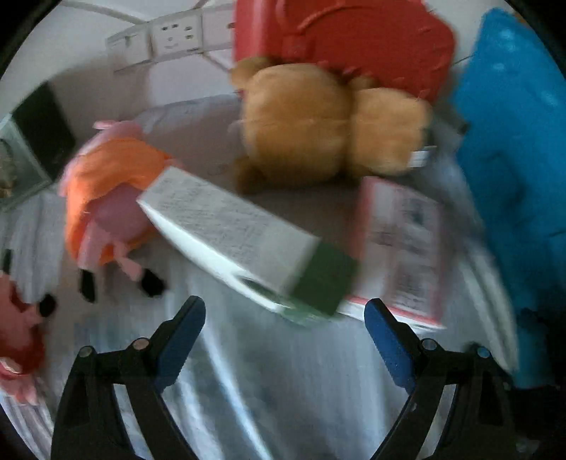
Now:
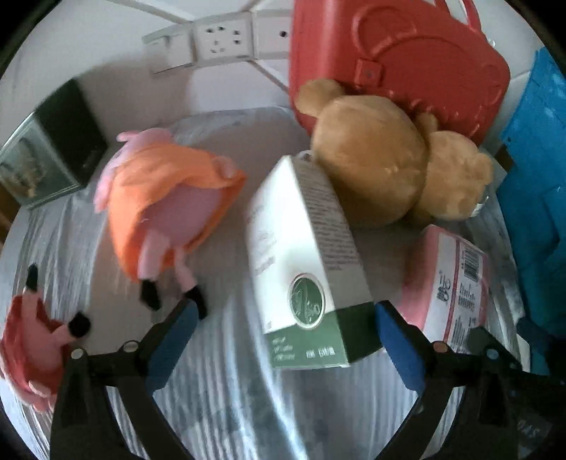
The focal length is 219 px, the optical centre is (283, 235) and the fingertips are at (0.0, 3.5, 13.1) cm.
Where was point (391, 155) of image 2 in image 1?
[309, 109]
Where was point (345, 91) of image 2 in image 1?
[272, 63]
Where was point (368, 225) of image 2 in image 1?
[298, 183]
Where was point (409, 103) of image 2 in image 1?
[342, 70]
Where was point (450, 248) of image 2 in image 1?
[389, 197]
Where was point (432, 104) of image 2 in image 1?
[368, 70]
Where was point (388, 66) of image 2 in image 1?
[316, 38]
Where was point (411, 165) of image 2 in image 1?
[332, 116]
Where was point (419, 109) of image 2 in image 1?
[353, 74]
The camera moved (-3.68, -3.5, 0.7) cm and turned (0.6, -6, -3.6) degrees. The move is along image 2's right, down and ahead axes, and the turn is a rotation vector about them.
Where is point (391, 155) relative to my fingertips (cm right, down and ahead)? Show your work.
Same point in image 1: (309, 109)
Lens distortion: too large to triangulate
Estimated depth ≈ 13.9 cm
Right of the camera ≈ 7.9 cm
Down from the camera ≈ -5.8 cm
Offset = (right, down, depth) − fingertips = (7.9, -5.8, 13.9) − (0.0, 3.5, 13.1) = (7.9, -9.3, 0.8) cm
Between the fingers? no
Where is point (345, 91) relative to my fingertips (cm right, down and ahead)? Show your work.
Same point in image 1: (272, 63)
Lens distortion: too large to triangulate
Estimated depth ≈ 16.3 cm
Right of the camera ≈ 5.7 cm
Down from the camera ≈ -13.2 cm
Offset = (right, down, depth) − fingertips = (5.7, -13.2, 16.3) − (0.0, 3.5, 13.1) = (5.7, -16.7, 3.2) cm
Between the fingers? no
